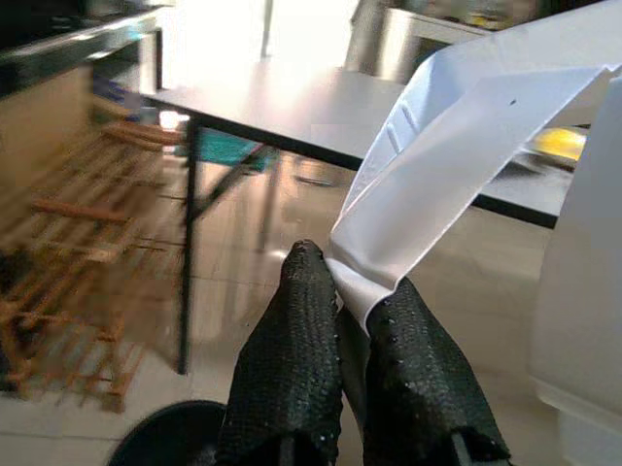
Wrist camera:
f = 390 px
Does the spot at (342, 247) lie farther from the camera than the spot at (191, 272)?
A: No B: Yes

A

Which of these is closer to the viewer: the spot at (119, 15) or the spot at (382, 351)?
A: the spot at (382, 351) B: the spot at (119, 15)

A

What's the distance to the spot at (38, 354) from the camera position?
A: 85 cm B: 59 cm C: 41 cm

A

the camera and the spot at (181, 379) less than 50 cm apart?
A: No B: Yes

A

